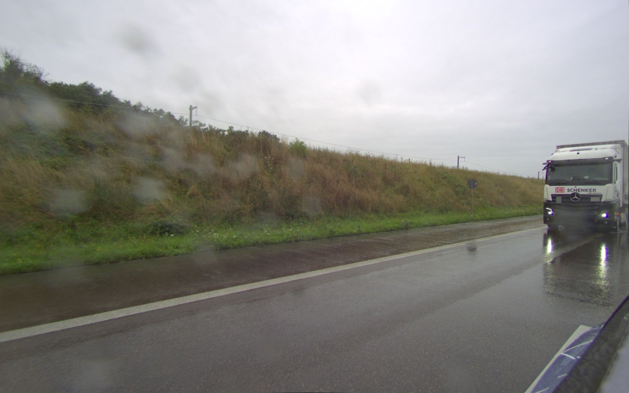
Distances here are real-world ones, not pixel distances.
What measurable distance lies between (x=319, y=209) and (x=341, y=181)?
2287 mm

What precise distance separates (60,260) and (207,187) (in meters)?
7.35

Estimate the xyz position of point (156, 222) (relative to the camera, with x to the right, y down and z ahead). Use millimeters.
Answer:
(-4965, 929, 10502)

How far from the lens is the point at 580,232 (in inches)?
547

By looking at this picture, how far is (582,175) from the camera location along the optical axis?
14.0 meters

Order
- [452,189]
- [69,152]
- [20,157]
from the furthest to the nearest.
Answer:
[452,189] > [69,152] > [20,157]

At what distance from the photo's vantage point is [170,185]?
12.9 meters

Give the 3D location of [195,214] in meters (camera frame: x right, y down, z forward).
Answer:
(-4.20, 0.77, 11.92)

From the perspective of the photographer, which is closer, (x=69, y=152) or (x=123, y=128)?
(x=69, y=152)

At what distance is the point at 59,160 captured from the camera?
11115 mm

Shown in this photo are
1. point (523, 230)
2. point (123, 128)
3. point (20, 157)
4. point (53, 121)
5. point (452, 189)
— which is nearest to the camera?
point (20, 157)

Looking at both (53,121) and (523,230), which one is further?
(523,230)

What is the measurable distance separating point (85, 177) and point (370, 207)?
13.1 meters

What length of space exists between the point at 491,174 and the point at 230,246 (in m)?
39.3

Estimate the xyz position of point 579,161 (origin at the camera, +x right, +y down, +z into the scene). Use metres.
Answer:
(11.70, -1.32, 14.13)

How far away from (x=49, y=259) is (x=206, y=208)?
5.86 metres

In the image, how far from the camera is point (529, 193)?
1599 inches

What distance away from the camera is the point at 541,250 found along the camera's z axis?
8.66 meters

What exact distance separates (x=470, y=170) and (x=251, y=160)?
95.8 feet

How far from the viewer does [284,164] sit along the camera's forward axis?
1827cm

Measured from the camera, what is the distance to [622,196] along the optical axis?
13.8m

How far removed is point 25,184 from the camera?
379 inches

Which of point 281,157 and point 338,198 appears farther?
point 281,157
